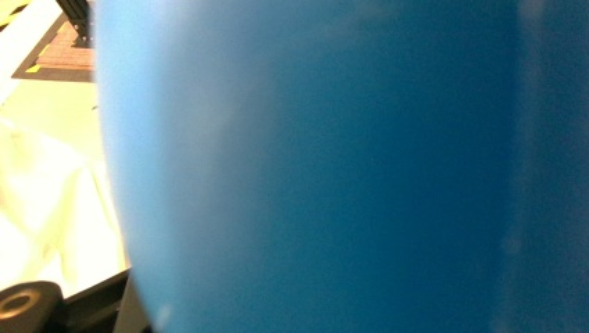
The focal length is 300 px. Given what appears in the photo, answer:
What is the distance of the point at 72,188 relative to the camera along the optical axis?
1.166 feet

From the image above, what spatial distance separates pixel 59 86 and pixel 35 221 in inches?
48.56

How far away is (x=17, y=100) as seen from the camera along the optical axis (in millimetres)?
1206

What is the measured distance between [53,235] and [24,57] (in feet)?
4.944

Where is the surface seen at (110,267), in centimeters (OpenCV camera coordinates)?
(-20.0, 11.1, 32.8)

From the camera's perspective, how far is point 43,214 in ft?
1.042

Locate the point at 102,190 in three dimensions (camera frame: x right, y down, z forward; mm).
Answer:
(-241, 31, 377)

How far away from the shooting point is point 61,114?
3.790ft

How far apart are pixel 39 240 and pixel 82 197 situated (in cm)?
6.5

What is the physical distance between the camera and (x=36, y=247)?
0.980 ft

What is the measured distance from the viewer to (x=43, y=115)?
1.154 m

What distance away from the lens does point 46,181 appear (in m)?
0.343

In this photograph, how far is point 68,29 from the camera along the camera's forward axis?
1443 millimetres
